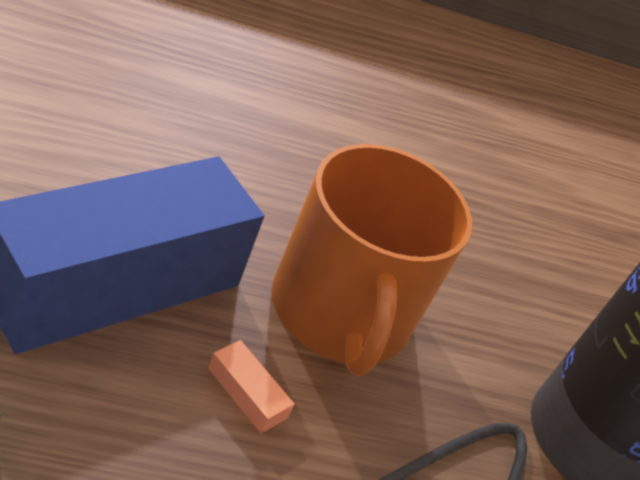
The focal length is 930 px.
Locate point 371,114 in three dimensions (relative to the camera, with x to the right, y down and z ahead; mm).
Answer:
(40, -98, 720)

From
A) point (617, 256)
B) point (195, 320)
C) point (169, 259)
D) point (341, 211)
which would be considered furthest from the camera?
point (617, 256)

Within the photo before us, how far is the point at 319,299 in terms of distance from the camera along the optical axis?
51.1cm

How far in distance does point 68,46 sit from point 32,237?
256 millimetres

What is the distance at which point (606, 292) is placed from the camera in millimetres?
655

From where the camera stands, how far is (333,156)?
0.52 m

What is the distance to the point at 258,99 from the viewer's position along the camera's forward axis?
0.69 meters

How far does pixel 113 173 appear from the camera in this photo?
586 mm

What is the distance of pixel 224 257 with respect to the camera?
0.52 meters

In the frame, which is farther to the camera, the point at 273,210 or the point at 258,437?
the point at 273,210

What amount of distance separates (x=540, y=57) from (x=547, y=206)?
0.22 meters

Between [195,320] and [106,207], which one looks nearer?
[106,207]

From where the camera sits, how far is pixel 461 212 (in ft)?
1.72

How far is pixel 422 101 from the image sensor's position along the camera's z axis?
0.76 m

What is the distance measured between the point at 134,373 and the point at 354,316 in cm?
12.2

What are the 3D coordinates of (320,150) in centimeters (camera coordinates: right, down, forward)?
(0.0, -6.5, 66.8)

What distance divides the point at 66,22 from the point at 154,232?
10.88 inches
